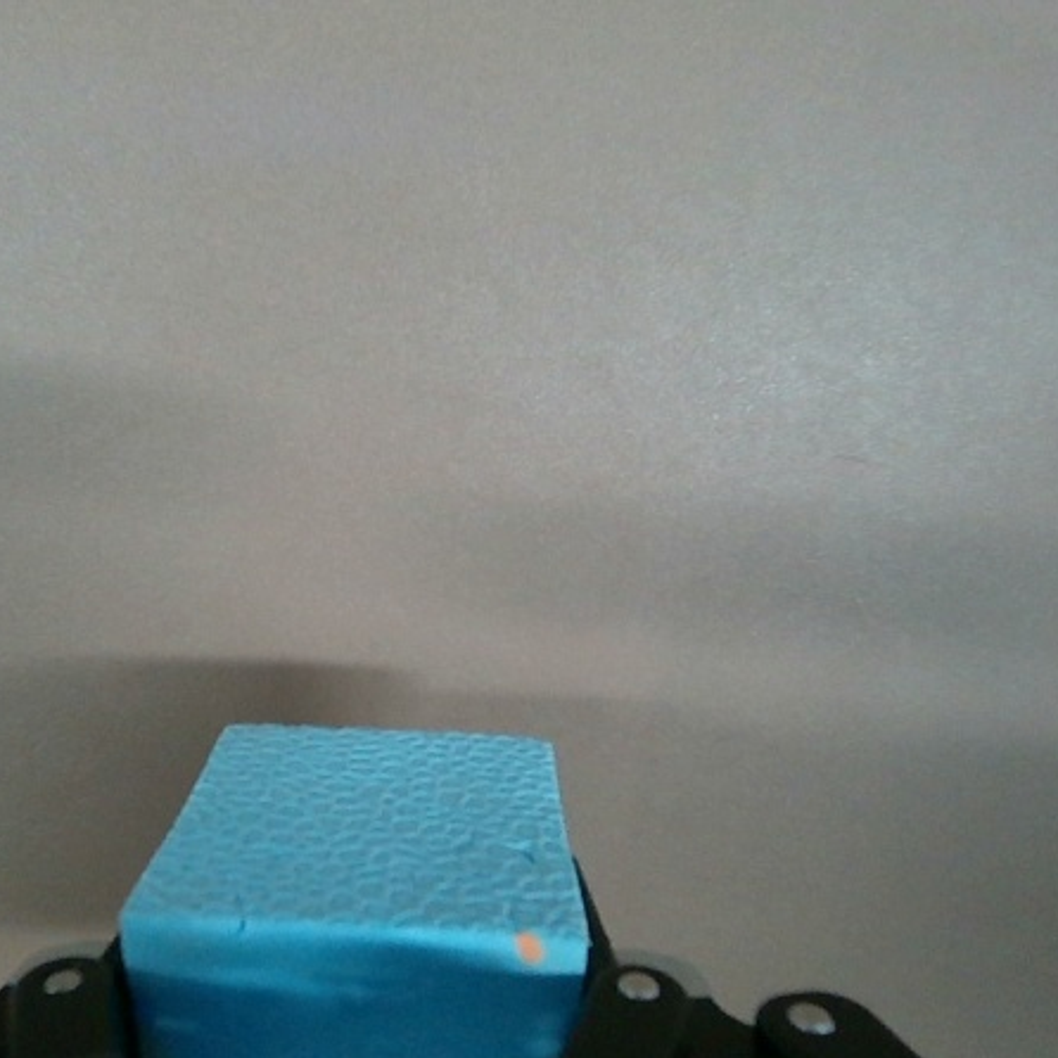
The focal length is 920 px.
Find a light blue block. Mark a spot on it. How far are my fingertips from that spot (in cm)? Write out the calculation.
Where the fingertips would meet: pixel (376, 927), depth ≈ 16.4 cm
Light blue block: pixel (357, 938), depth ≈ 10.8 cm
Ahead = object depth − fingertip depth = 10.8 − 16.4 = -5.6 cm
Right of the fingertips ≈ 0.1 cm
Down from the fingertips ≈ -2.0 cm
Straight-line distance = √(ahead² + right² + down²) = √((-5.6)² + 0.1² + (-2.0)²) = 5.9 cm
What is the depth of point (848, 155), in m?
0.21
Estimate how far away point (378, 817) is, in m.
0.13
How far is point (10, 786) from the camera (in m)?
0.22
